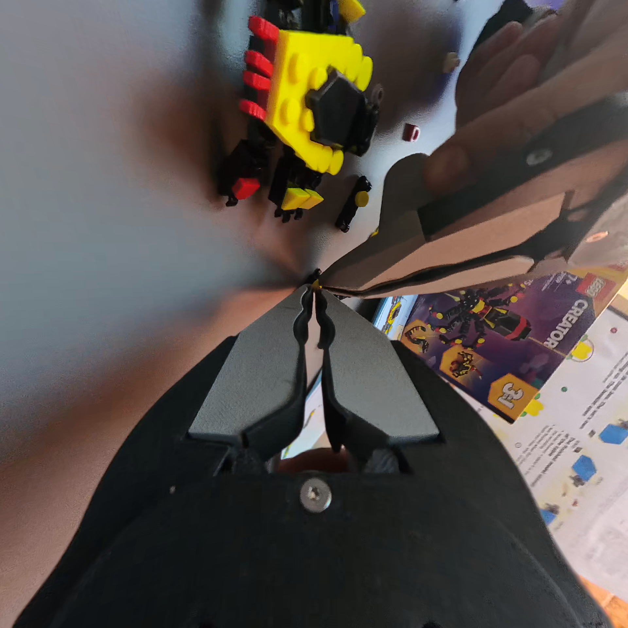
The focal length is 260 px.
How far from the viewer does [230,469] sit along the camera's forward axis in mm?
60

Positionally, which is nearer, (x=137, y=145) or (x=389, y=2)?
(x=137, y=145)

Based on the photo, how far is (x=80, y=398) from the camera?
99 millimetres

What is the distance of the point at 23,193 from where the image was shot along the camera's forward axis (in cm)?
6.3

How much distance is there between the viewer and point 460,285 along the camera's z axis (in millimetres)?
140

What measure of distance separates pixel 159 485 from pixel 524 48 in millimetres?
184

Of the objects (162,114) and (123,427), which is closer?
(162,114)

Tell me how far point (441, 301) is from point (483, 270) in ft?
0.58

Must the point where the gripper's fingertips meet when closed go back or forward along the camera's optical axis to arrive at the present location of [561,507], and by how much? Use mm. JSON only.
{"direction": "forward", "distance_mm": 172}

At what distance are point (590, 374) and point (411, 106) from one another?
1.228 feet

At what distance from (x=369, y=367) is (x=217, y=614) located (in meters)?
0.06

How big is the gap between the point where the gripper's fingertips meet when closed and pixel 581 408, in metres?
0.38

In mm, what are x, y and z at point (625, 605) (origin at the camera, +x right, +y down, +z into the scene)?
(3682, 3447, 3111)

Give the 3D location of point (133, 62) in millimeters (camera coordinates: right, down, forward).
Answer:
(-44, -61, 64)

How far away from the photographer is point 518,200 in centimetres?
8.3

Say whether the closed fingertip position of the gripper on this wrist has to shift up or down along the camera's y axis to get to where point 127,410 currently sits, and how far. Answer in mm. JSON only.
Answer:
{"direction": "down", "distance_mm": 56}

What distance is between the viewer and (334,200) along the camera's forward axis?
5.39 inches

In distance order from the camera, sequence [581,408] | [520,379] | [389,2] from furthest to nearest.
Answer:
[581,408] → [520,379] → [389,2]

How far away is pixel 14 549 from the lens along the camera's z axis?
112mm

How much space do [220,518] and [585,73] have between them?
0.15 meters

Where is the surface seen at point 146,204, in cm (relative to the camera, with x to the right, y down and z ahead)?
(-5.2, -3.4, 8.1)

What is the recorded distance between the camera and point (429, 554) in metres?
0.04

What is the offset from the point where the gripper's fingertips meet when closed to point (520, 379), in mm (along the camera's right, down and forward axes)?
(189, 74, 88)

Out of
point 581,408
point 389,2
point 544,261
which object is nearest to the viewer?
point 389,2

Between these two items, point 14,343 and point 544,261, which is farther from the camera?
point 544,261

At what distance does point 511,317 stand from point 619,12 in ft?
0.73

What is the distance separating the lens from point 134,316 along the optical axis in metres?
0.10
